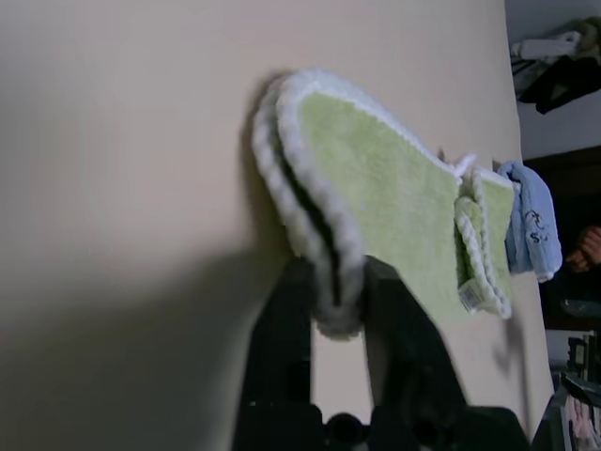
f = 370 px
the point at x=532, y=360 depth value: 24.8 inches
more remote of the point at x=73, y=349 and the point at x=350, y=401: The point at x=350, y=401
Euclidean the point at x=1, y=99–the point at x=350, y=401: 6.8 inches
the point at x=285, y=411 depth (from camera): 2.4 inches
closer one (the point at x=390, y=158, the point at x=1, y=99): The point at x=1, y=99
